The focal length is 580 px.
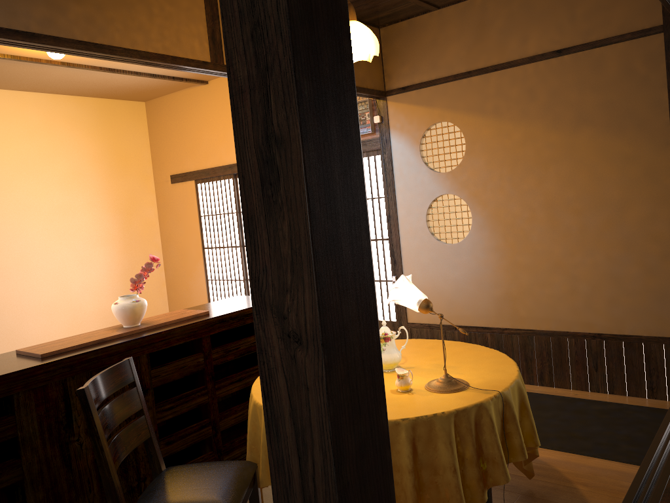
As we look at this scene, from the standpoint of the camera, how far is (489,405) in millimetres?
2369

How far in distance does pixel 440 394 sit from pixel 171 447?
154 centimetres

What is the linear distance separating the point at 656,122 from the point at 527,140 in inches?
34.0

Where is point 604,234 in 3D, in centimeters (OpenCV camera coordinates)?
(190, 0, 409)

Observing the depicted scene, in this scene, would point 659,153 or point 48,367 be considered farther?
point 659,153

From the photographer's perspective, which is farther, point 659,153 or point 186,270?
point 186,270

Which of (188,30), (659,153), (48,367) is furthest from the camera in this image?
(659,153)

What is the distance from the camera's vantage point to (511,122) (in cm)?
442

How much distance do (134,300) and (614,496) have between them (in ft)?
8.68

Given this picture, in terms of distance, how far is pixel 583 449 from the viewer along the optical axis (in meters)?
3.34

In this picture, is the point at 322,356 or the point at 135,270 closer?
the point at 322,356

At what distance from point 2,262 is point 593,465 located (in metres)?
5.58

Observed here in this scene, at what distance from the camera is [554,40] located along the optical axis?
4164 mm

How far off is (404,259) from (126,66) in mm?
3216

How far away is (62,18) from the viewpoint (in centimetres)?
284

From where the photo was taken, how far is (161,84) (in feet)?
21.0

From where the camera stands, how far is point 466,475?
2.31 metres

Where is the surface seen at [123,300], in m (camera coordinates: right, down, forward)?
(-1.15, 0.36, 3.16)

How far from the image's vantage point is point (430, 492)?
7.46 ft

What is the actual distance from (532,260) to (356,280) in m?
4.03

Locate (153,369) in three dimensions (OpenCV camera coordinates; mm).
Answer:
(-954, 709, 3047)

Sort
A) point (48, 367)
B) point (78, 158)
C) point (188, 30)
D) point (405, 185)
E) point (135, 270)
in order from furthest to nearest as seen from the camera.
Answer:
point (135, 270) > point (78, 158) > point (405, 185) > point (188, 30) > point (48, 367)

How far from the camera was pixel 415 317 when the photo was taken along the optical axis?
5.12 metres
